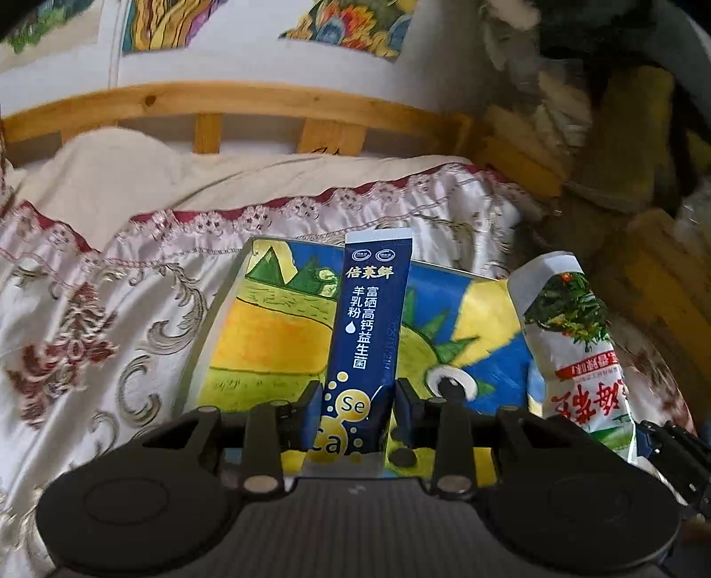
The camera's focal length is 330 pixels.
[request] Say the depth of the point at column 552, row 158. Answer in a sentence.
[reply] The depth is 0.460 meters.
[request] Say the depth of the point at column 316, row 214. Answer in a sentence.
[reply] The depth is 0.453 meters.
[request] Say the depth of the point at column 262, row 344. Answer in a sentence.
[reply] The depth is 0.306 meters.
[request] Say the depth of the point at column 375, row 222. Answer in a sentence.
[reply] The depth is 0.467 meters.
[request] Say the depth of the point at column 393, row 121. Answer in a sentence.
[reply] The depth is 0.556 meters.
